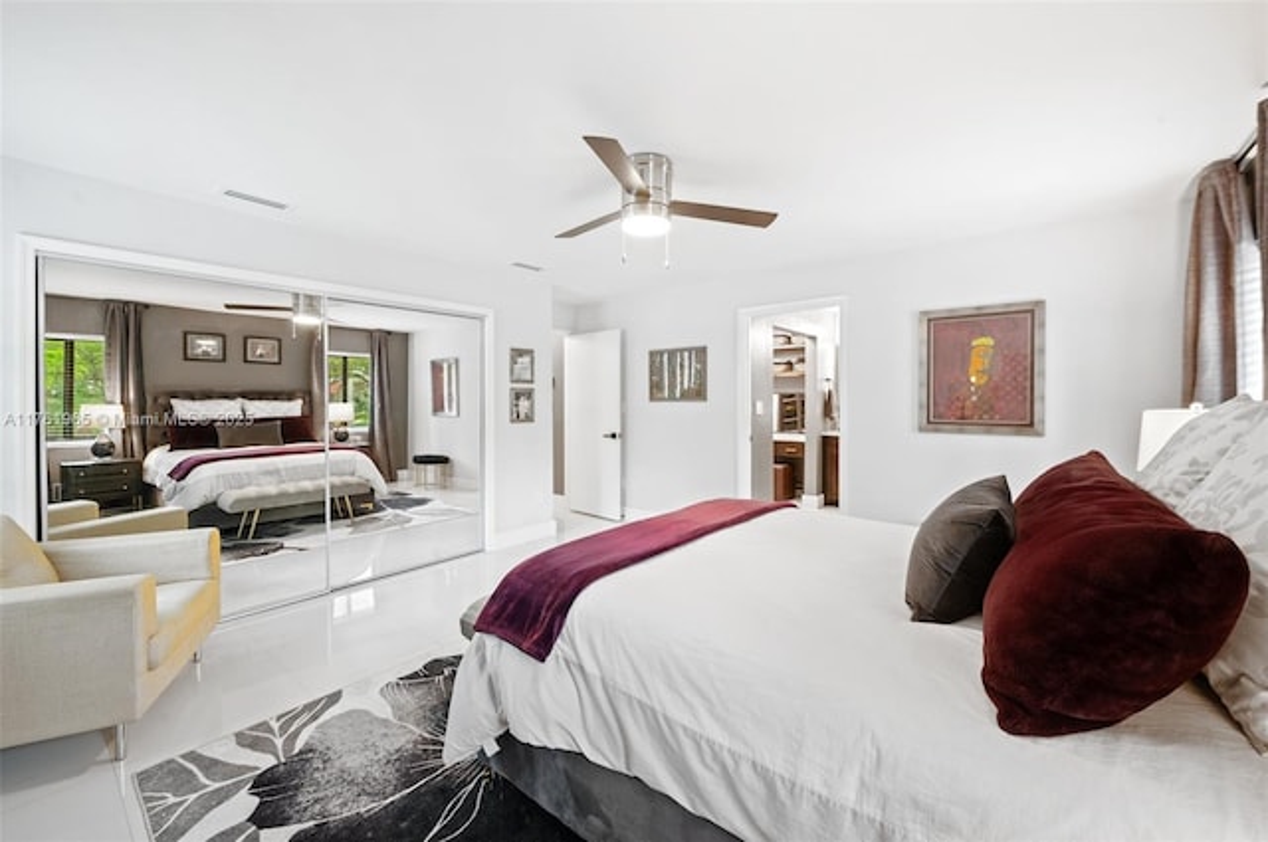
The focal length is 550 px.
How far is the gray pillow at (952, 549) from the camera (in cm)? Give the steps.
Edge pixels: (992, 476), (925, 622)
True size ≈ 42.4 cm
Size in pixels = √((992 − 925)² + (622 − 476)²) = 161 px
Depth = focal length × true size ÷ size in pixels = 550 × 42.4 ÷ 161 = 144.8 cm
